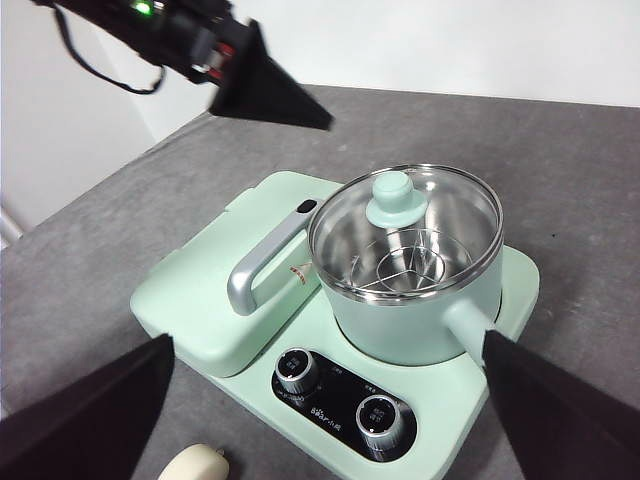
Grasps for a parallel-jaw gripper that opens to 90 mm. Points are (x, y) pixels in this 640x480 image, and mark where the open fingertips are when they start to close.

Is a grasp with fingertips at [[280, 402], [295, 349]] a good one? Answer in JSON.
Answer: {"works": true}

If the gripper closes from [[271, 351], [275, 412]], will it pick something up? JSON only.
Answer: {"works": false, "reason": "slips"}

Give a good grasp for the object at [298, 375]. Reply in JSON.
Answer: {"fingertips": [[279, 348], [319, 401]]}

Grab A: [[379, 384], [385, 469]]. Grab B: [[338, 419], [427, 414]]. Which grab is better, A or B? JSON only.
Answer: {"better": "B", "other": "blocked"}

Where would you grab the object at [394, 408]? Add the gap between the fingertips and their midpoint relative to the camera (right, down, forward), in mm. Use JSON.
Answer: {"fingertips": [[348, 422], [415, 425]], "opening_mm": 50, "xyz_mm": [40, 138, 337]}

